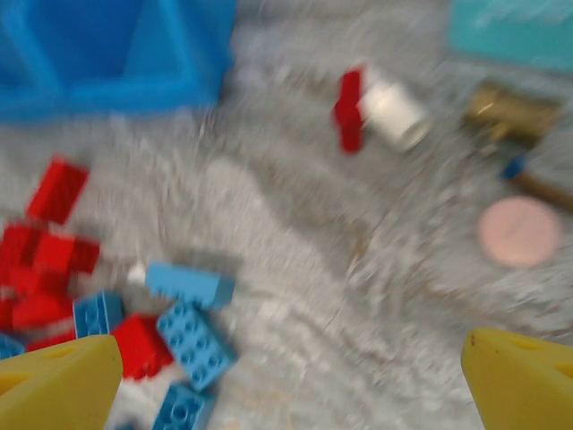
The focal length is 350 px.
Operator: Suppose the fingertips of the gripper sit at the origin. Along the camera axes, x right, y down, z forward, where is the legos, in centimeters?
Robot: [-7.0, 6.2, 16.7]
Operator: Report x, y, z in centimeters for the pink disc, relative to the camera, with axes x right, y down, z forward.
Robot: [15.5, 1.1, 23.3]
